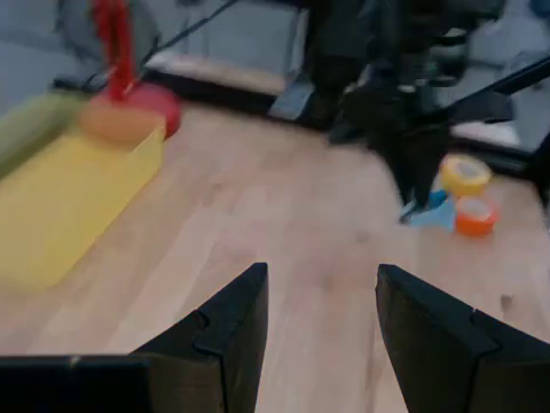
Operator: The gripper needs to line up with the orange tape roll located at 478,216; what side-to-side move does that take?
Options: left 24 cm | right 24 cm
Robot: right 24 cm
Operator: Along the approach direction, how far must the gripper still advance to reach the orange tape roll located at 478,216?
Options: 35 cm | 19 cm | 67 cm
Robot: 35 cm
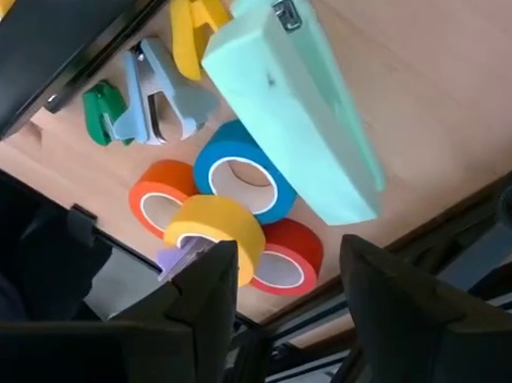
Operator: The gripper needs to line up with the black stapler located at 62,31; what side-to-side move does that take?
Options: left 9 cm | right 9 cm
Robot: left 9 cm
Operator: Along the approach direction, how far must the gripper still advance to reach the black stapler located at 62,31?
Options: 10 cm | 4 cm | 3 cm | 6 cm
Robot: 6 cm
